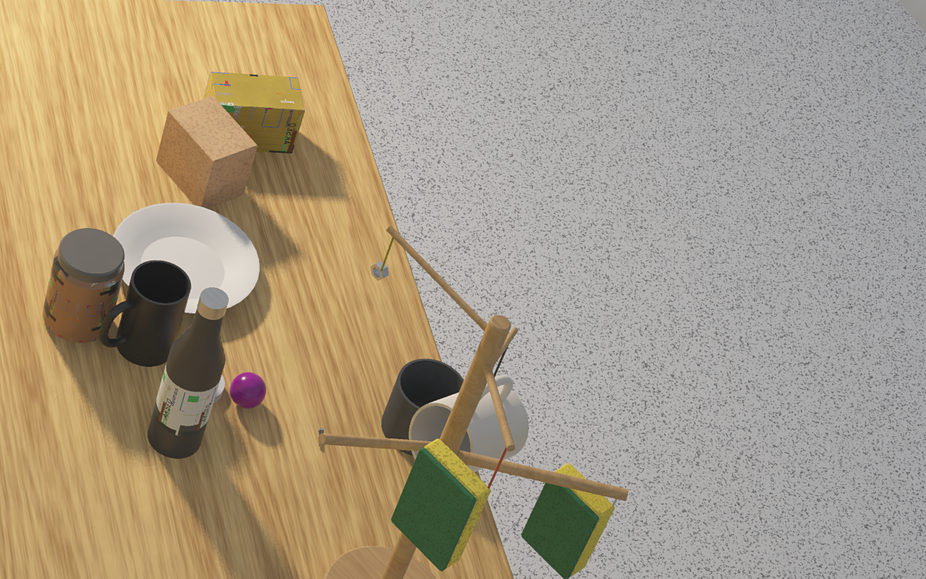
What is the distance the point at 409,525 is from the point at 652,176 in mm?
2363

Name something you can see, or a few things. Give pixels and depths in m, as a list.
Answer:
- plate (192, 248): 2.713 m
- box (206, 153): 2.709 m

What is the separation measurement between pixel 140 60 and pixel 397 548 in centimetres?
86.0

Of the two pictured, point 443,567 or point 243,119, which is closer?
point 443,567

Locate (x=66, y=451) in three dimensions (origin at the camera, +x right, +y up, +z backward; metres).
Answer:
(-0.428, -0.174, -2.465)

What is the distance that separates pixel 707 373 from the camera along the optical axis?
4141 millimetres

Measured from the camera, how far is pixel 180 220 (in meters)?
2.73

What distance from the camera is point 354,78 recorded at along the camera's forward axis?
4.43 m

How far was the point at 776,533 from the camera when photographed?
3923 mm

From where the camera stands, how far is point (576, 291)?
4.19 metres

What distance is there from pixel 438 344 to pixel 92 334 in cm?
149.4

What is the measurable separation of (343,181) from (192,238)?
0.24 meters

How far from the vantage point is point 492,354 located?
84.18 inches

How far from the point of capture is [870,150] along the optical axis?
471.2 cm

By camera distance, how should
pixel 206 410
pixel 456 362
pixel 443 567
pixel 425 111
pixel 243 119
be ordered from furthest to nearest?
pixel 425 111 > pixel 456 362 > pixel 243 119 > pixel 206 410 > pixel 443 567

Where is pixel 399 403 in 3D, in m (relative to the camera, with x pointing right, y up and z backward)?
(-0.071, -0.127, -2.556)

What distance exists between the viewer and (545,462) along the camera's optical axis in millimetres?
3891

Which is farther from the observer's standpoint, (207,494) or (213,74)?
(213,74)
